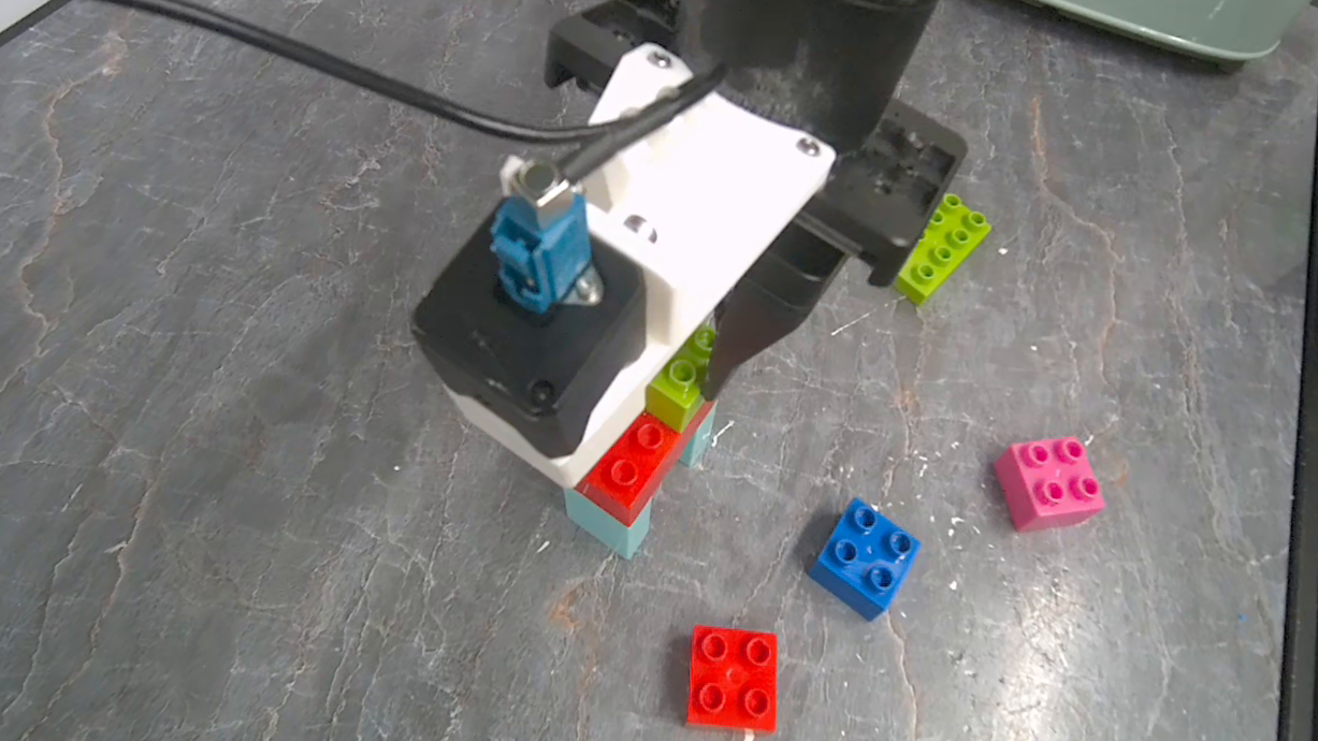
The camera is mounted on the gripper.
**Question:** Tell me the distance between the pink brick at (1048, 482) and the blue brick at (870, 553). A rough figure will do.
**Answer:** 8 cm

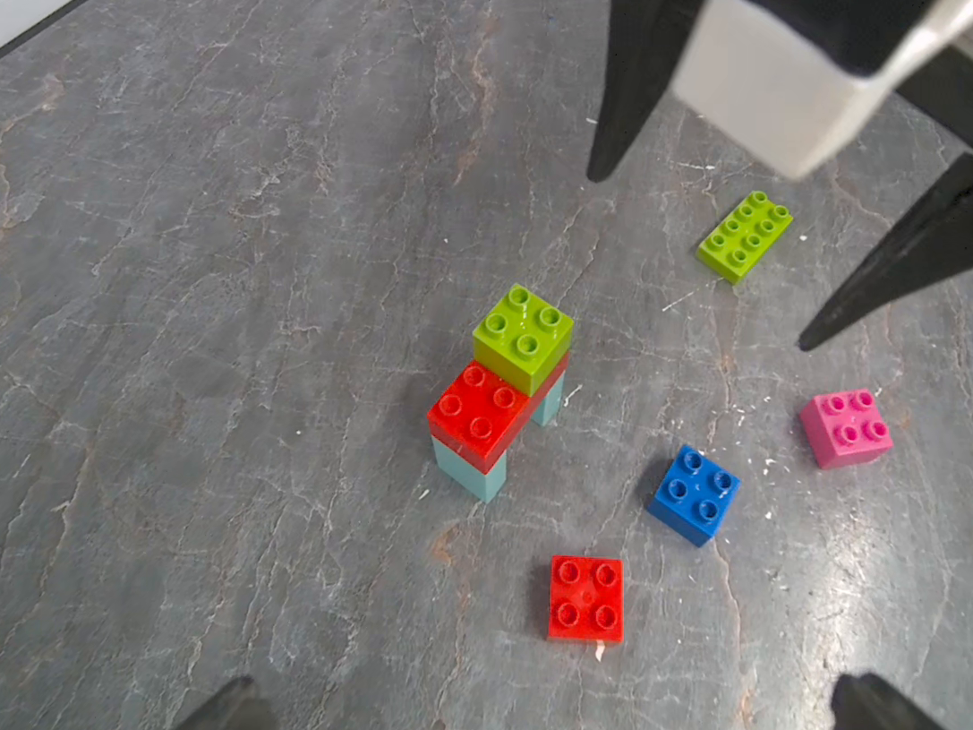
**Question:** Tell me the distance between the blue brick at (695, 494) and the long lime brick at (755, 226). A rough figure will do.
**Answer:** 18 cm

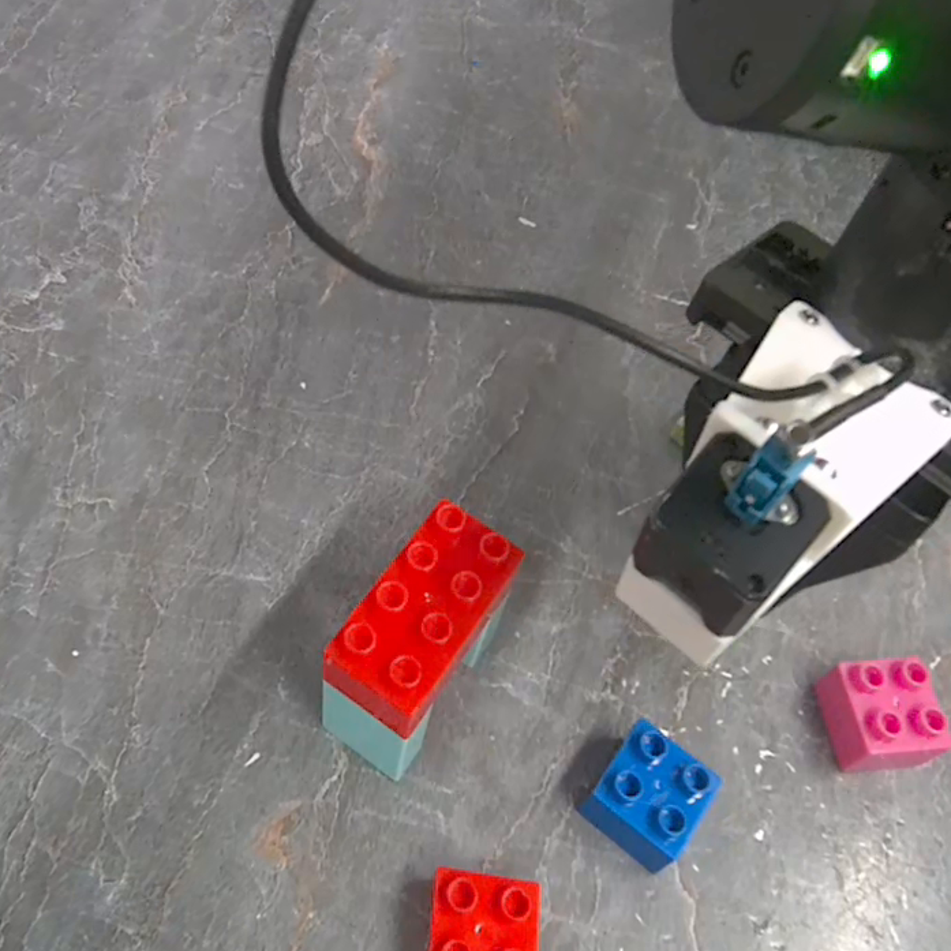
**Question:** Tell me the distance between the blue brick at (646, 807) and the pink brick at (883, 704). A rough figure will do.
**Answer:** 10 cm

